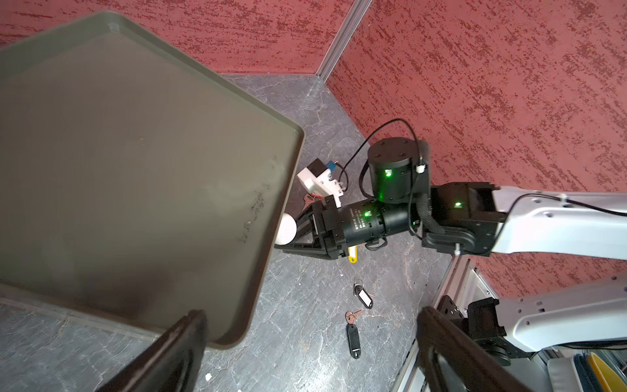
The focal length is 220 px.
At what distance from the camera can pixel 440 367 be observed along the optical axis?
0.082 m

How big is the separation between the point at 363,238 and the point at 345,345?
0.198 meters

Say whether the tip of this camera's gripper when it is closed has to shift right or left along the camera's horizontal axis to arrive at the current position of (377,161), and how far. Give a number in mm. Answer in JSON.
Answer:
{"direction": "right", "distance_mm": 78}

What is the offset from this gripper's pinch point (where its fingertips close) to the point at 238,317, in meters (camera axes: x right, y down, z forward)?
(-0.044, 0.021, 0.040)

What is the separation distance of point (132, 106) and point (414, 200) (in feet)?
0.954

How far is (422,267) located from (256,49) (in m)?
0.689

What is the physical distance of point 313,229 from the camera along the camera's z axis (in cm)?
30.4

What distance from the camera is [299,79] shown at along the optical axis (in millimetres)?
710

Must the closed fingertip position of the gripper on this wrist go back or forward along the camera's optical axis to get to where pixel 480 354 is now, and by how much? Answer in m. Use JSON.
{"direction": "back", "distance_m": 0.028}

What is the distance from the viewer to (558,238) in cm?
22.5

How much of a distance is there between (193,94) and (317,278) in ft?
1.097

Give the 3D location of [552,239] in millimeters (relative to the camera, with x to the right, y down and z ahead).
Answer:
(249, 44, 227)

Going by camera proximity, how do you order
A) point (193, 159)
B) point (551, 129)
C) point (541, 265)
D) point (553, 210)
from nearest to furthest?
point (193, 159) → point (553, 210) → point (551, 129) → point (541, 265)

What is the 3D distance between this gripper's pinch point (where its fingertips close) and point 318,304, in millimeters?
319

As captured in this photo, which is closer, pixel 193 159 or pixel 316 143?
pixel 193 159

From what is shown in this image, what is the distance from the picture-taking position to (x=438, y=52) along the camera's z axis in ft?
1.934

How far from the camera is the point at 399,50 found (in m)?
0.648

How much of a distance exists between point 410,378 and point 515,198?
35.3 centimetres

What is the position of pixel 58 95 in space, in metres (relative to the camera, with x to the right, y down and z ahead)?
(-0.165, -0.061, 0.144)

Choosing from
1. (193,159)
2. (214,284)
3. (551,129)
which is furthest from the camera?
(551,129)

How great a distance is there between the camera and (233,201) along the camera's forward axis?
0.170 m

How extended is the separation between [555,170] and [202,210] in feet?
2.412

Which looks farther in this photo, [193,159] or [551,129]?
[551,129]

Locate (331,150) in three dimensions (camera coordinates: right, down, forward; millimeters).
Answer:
(58, -114, 615)

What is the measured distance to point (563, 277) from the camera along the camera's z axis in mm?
564

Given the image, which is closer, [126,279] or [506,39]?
[126,279]

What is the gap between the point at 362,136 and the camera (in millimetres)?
736
